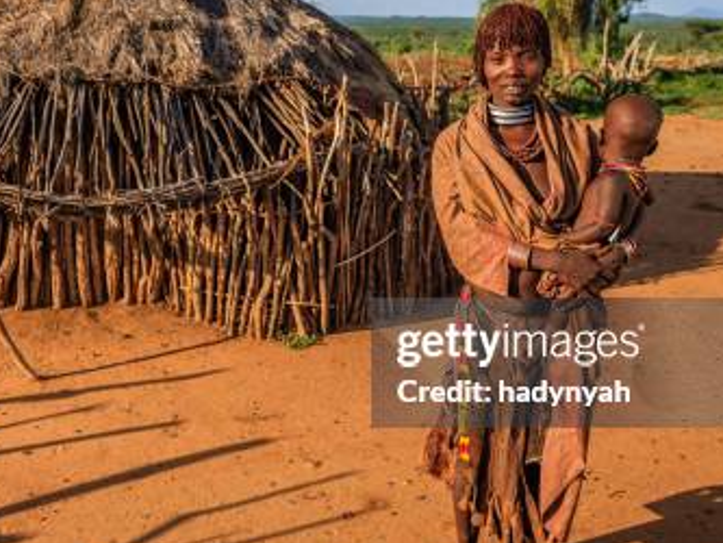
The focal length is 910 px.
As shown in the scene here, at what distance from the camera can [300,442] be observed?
413cm

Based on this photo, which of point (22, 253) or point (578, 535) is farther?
point (22, 253)

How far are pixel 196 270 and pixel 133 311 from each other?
467 millimetres

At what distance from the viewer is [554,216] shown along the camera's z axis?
255 centimetres

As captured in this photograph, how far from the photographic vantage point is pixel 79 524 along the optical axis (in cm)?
333

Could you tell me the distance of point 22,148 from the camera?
5061 mm

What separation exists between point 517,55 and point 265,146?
3037mm

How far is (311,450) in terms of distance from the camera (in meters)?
4.05

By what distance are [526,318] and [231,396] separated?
2.25 metres

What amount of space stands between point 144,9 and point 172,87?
61 centimetres

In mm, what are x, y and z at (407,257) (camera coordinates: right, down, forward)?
(272, -90, 5654)

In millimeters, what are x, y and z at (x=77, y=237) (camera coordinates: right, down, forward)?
(-1637, -190, 5071)

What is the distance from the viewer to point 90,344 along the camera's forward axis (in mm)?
4935

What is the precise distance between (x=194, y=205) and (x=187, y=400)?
3.83 ft

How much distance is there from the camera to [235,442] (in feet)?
13.4

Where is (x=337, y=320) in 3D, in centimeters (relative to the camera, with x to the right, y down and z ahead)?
(-15, 29, 545)

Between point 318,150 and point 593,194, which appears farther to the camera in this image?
point 318,150

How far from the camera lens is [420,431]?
171 inches

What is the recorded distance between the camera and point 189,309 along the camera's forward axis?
5.26m

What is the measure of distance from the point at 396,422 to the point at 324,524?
1029 mm

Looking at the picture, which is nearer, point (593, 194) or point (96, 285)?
point (593, 194)

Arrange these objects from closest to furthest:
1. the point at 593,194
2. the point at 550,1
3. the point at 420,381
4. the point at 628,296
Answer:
the point at 593,194 < the point at 420,381 < the point at 628,296 < the point at 550,1

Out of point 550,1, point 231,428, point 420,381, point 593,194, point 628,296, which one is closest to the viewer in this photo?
point 593,194
